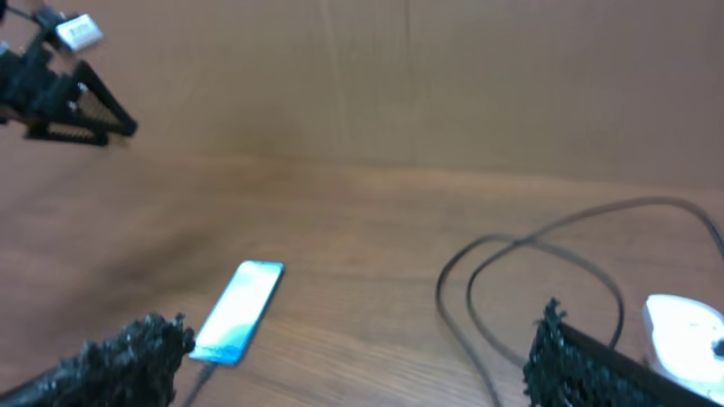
The phone at 224,337, left or right of the fingertips, and how much?
Answer:
Left 17.8 cm.
